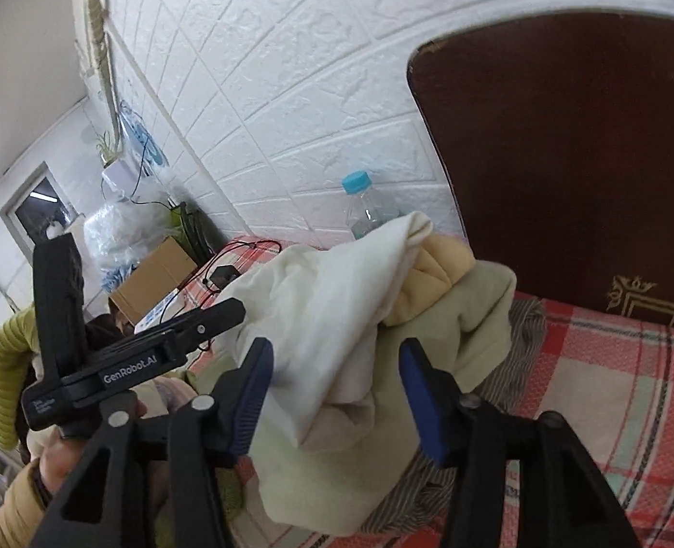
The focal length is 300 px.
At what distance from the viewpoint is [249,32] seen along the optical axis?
0.253m

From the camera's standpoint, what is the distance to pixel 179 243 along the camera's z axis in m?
1.015

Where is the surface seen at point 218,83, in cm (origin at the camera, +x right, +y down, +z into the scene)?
(-18.6, -29.8, 36.9)

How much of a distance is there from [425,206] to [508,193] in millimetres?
106

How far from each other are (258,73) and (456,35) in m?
0.262

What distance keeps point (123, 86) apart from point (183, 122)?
469 millimetres

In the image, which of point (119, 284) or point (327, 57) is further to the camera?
point (119, 284)

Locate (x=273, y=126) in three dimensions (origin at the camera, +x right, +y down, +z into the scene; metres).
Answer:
(-0.089, -0.205, 0.371)

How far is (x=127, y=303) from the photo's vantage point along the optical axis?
0.833 metres

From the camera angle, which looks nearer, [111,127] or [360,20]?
[360,20]

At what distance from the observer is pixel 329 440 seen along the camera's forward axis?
112mm

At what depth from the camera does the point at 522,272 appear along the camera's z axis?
9.57 inches

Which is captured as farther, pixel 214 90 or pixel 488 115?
pixel 214 90

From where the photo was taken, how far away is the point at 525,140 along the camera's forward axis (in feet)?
0.528

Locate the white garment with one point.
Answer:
[327, 315]

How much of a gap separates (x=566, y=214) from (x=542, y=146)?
5.7 centimetres

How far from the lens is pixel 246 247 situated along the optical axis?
783 millimetres

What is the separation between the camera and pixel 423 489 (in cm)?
13.1
